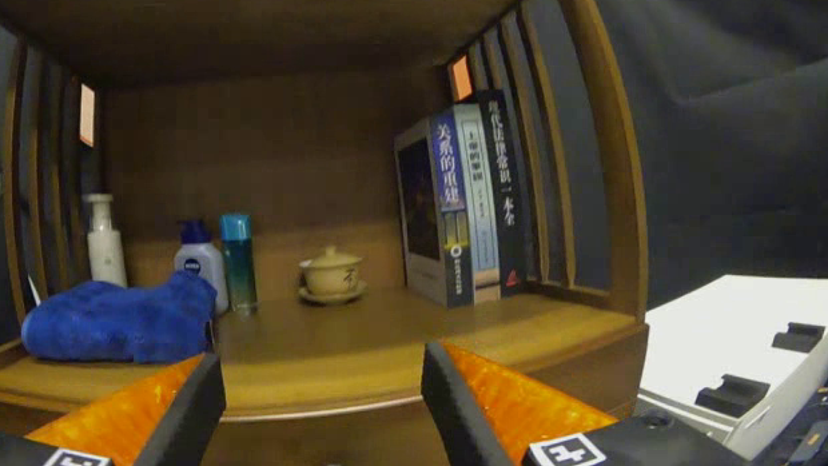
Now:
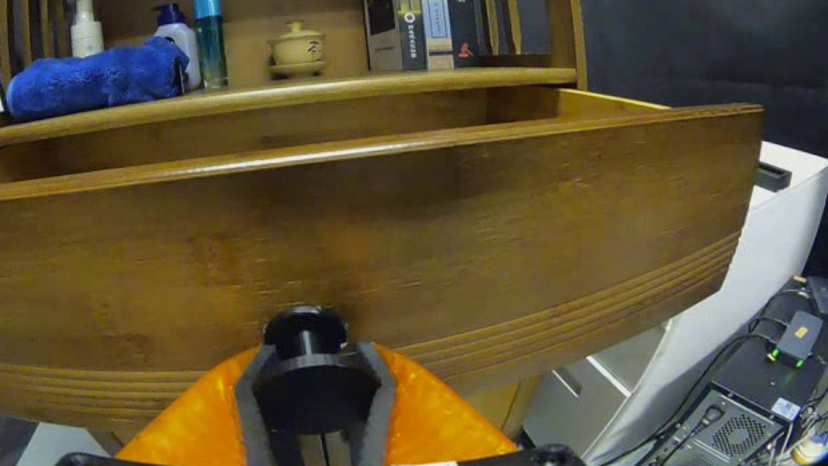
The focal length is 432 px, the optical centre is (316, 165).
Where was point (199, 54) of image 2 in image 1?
[227, 278]
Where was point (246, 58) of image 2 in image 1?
[276, 273]
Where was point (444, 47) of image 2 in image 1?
[491, 278]
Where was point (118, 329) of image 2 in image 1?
out of view
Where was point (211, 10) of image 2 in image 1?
[240, 232]
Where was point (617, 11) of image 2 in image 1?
[648, 157]
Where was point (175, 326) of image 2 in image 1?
out of view
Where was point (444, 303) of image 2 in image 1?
out of view
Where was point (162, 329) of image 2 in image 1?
out of view
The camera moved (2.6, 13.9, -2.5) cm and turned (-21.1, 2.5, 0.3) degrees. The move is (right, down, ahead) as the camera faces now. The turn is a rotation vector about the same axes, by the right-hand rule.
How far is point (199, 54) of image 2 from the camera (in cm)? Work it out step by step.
Match in image 1: (227, 278)
Lens distortion: too large to triangulate
Depth by eye: about 57.8 cm
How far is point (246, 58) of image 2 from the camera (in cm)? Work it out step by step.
Match in image 1: (276, 273)
Lens distortion: too large to triangulate
Depth by eye: about 65.3 cm
